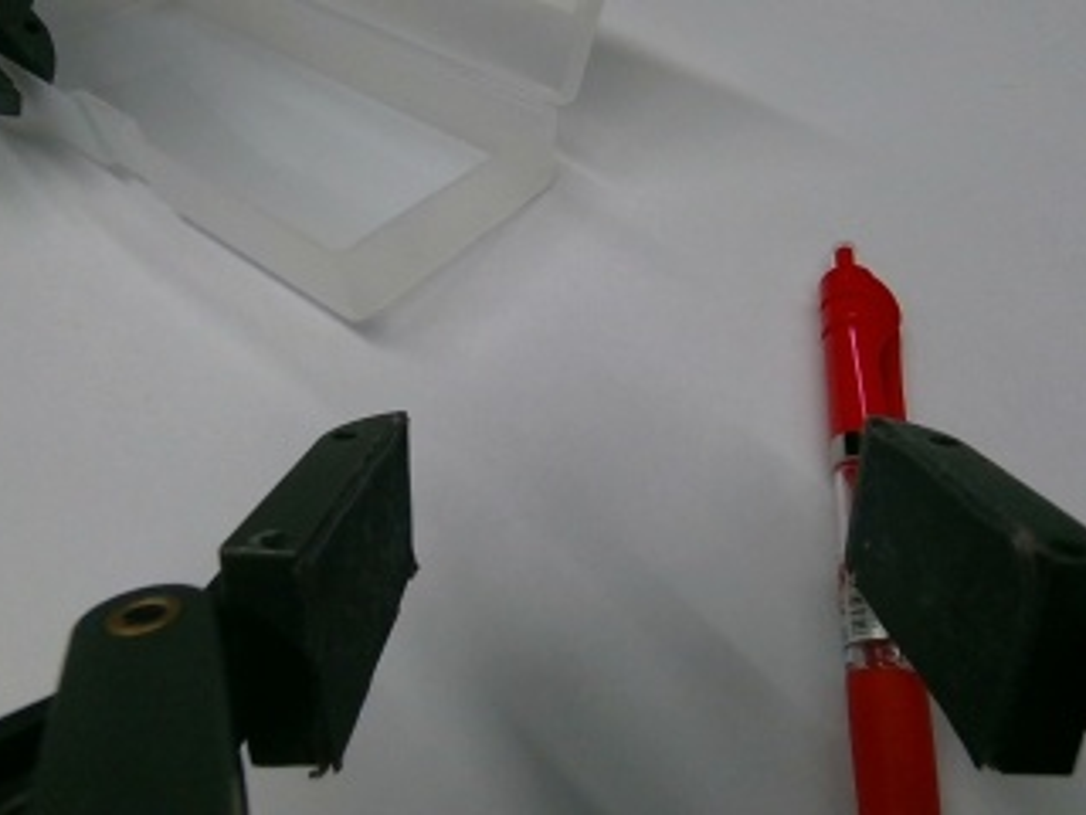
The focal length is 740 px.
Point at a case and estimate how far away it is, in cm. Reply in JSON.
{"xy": [334, 127], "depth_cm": 20.6}
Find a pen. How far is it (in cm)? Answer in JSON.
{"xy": [890, 738], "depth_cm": 10.8}
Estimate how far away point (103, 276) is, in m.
0.18
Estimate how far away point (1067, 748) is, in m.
0.07
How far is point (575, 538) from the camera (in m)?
0.14
